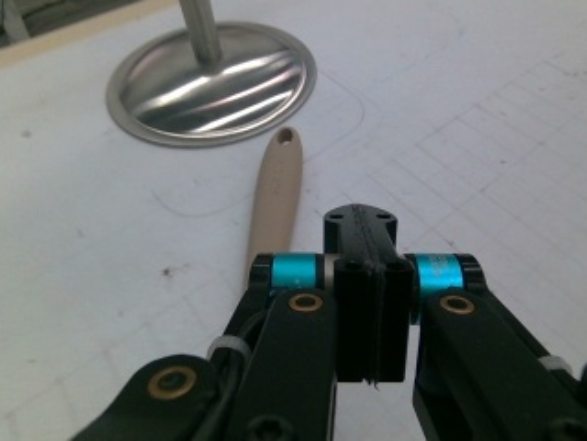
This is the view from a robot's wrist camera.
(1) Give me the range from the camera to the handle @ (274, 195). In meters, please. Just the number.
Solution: 0.208
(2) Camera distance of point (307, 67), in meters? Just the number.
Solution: 0.291
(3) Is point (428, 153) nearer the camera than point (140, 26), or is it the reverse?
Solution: point (428, 153)
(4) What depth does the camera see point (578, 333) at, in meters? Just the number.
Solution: 0.166
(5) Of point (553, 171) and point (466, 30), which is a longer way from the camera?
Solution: point (466, 30)
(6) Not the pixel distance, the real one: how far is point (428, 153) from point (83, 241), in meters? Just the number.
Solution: 0.199
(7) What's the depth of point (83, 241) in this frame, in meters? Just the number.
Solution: 0.216
